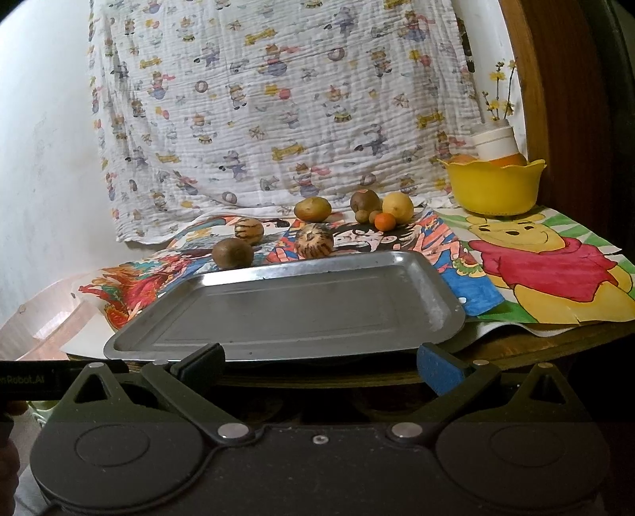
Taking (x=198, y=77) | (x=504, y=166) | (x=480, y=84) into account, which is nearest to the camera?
(x=504, y=166)

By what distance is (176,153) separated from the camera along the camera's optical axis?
0.63m

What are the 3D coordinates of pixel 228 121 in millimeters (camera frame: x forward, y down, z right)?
(584, -344, -209)

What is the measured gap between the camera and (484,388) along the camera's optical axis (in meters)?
0.07

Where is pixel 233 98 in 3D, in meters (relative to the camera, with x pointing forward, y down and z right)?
(0.560, -0.393, -0.195)

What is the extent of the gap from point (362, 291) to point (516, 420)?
24.4 centimetres

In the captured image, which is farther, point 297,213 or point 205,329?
point 297,213

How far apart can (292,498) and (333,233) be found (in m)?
0.48

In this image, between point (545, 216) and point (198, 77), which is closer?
point (545, 216)

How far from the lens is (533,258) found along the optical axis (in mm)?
270

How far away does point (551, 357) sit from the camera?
16.6cm

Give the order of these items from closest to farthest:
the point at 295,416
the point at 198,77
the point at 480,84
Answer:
the point at 295,416, the point at 480,84, the point at 198,77

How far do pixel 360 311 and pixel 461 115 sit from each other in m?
0.54

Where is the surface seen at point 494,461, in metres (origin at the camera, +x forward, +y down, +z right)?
(0.041, 0.036, 0.033)

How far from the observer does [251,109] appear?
565 millimetres

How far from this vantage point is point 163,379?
0.250 ft

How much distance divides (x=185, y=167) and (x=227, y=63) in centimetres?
27.5

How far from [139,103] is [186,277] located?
57.2cm

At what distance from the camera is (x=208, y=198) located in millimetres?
653

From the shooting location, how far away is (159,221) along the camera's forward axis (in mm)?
704

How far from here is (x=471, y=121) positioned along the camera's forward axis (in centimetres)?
52.9

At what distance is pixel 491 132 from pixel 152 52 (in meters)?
0.82

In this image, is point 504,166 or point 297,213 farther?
point 297,213
